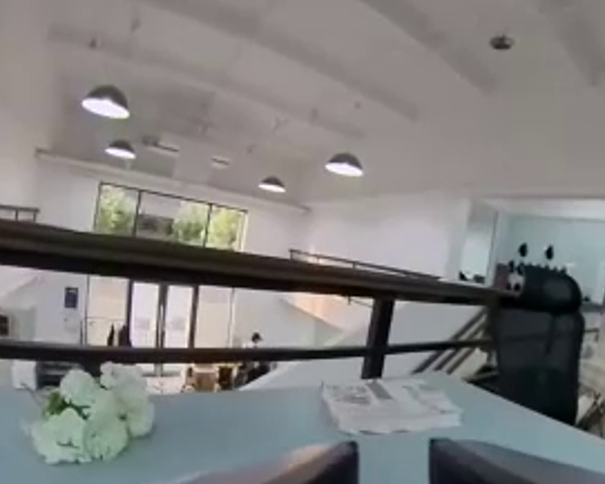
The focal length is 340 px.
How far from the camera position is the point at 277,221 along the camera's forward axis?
22.931 ft

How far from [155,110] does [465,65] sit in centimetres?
500.0

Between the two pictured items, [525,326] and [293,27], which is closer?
[525,326]

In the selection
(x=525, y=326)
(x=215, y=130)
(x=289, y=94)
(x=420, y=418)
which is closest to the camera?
(x=420, y=418)

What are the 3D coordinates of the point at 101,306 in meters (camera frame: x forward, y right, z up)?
(6.189, -3.830, -1.124)

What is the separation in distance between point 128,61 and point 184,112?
1.422 meters

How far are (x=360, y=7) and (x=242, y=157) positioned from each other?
415.4 centimetres

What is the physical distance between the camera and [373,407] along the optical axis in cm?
55.0

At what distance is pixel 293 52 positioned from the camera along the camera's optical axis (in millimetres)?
4194

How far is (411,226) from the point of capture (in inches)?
206.91

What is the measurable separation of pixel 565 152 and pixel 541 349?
327.9cm

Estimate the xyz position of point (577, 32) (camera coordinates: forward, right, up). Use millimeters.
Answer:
(2301, 2476, 2177)

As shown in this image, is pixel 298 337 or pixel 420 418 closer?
pixel 420 418

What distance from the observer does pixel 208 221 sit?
6.698 meters

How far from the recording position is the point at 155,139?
615.1 cm

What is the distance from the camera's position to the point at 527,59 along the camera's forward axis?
3.043 meters

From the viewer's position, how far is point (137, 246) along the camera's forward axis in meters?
0.656

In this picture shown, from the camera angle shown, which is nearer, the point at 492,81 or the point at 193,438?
the point at 193,438

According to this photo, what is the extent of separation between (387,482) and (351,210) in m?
6.125

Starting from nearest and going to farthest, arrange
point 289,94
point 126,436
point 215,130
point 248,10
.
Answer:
point 126,436 → point 248,10 → point 289,94 → point 215,130

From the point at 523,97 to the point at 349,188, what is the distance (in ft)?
11.448

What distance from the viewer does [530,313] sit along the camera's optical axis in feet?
3.418

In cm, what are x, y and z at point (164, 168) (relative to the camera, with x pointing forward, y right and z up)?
(665.2, -270.7, 142.9)
